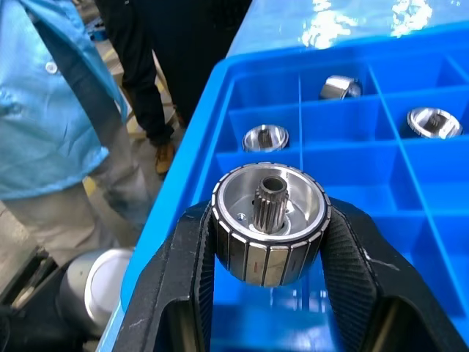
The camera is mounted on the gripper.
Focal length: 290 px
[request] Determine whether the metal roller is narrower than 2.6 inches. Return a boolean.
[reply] True
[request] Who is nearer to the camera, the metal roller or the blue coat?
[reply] metal roller
